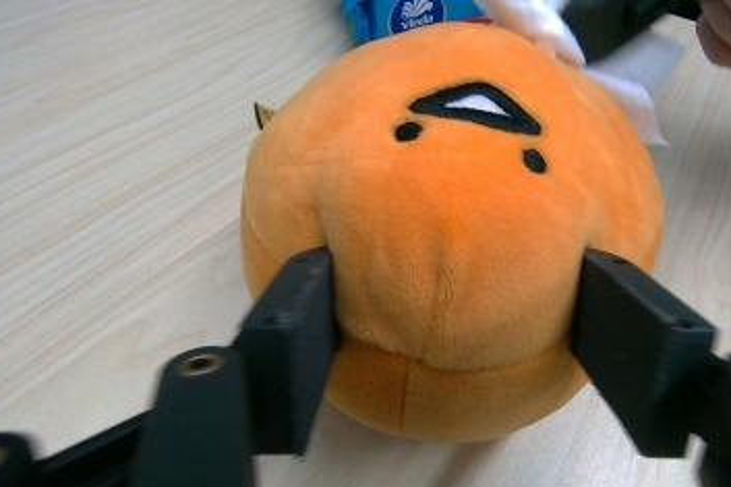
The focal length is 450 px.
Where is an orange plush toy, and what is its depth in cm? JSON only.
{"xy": [448, 160], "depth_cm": 8.1}
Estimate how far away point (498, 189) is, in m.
0.079
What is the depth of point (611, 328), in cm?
7.7
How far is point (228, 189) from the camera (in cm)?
21.4
